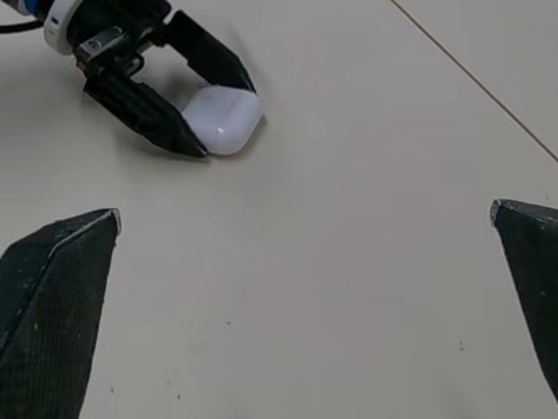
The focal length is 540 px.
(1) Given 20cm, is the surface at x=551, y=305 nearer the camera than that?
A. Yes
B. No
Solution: A
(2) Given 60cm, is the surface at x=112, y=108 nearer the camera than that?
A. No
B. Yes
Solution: B
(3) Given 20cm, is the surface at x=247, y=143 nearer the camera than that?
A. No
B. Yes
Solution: A
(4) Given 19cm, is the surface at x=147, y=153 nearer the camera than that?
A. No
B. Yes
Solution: A
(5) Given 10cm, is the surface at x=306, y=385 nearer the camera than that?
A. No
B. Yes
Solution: A
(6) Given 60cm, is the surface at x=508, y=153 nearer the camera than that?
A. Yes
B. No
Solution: A
